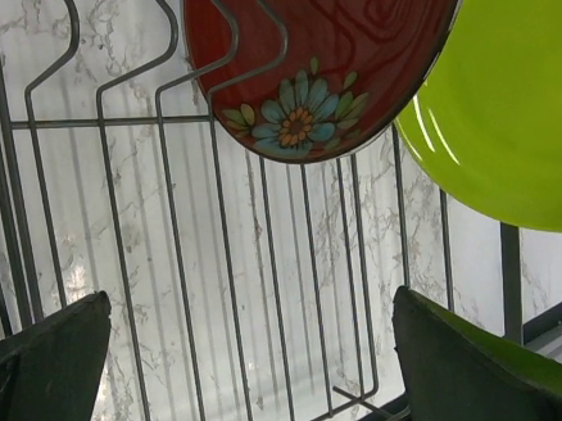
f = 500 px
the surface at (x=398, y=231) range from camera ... 39.7 centimetres
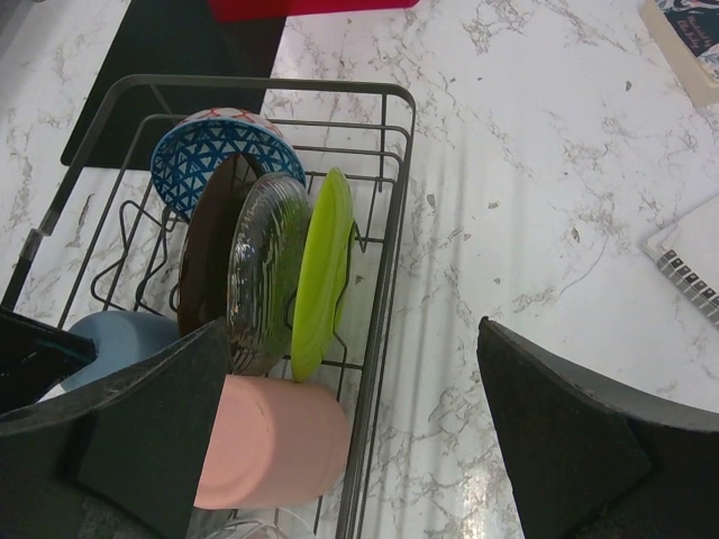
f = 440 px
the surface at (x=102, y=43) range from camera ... 54.0 centimetres
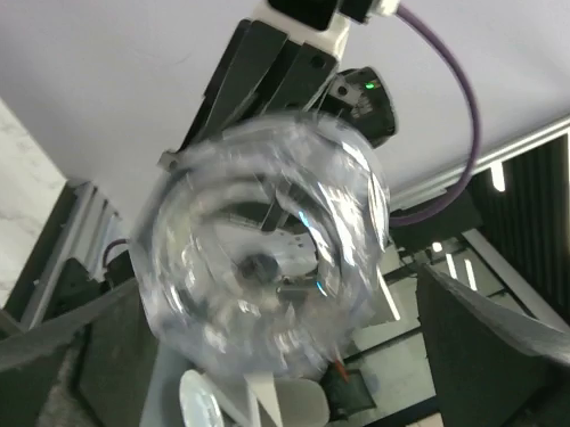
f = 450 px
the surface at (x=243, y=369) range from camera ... 13.6 centimetres
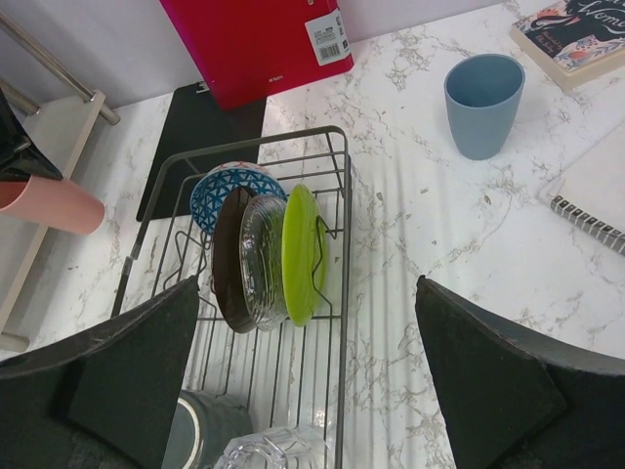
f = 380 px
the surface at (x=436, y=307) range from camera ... 12.6 centimetres
